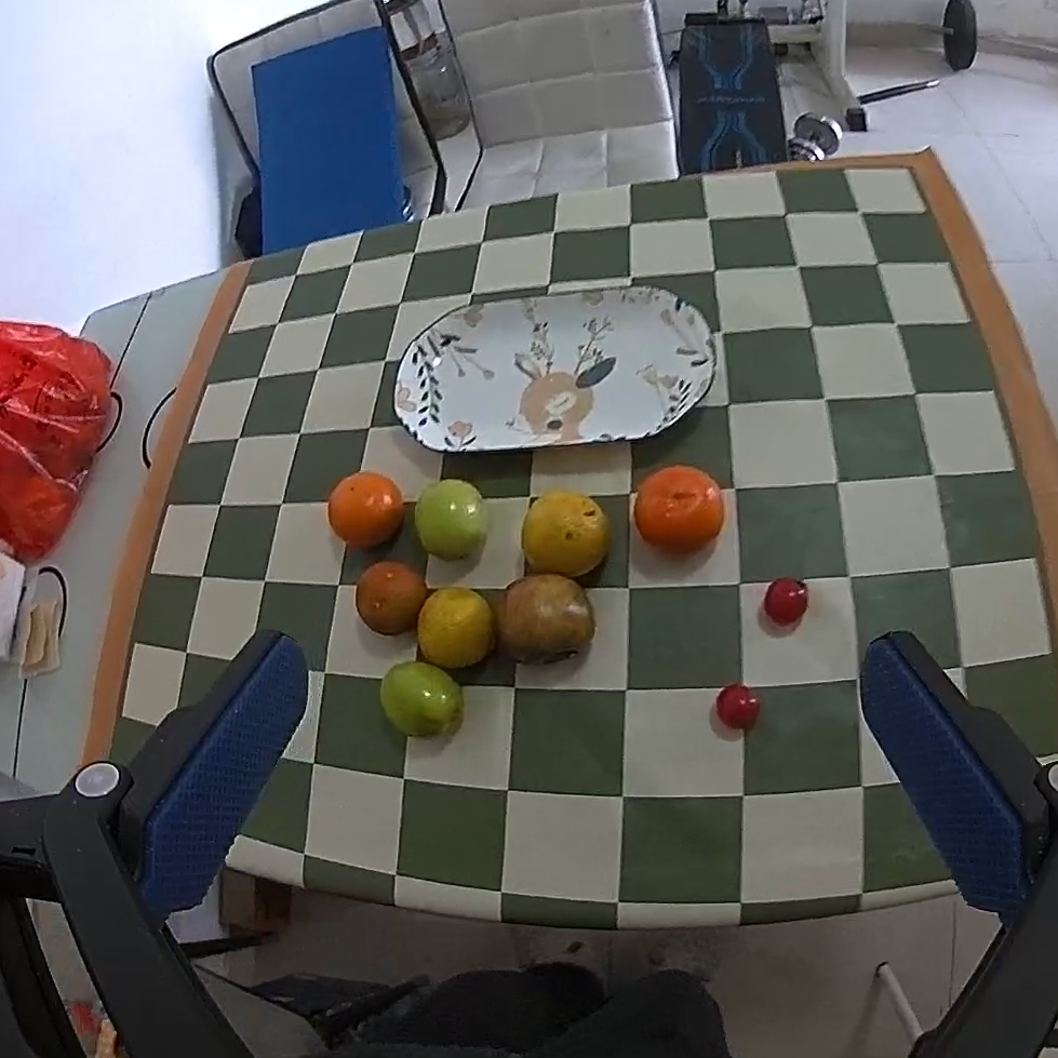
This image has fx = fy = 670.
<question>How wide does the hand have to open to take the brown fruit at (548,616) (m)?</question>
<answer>0.065 m</answer>
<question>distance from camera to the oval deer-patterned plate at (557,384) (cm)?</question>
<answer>56.7 cm</answer>
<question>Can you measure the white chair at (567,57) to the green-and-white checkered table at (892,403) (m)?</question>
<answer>0.981 m</answer>
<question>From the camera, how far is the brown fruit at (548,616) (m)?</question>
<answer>0.423 m</answer>
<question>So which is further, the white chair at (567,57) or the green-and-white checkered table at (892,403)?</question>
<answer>The white chair</answer>
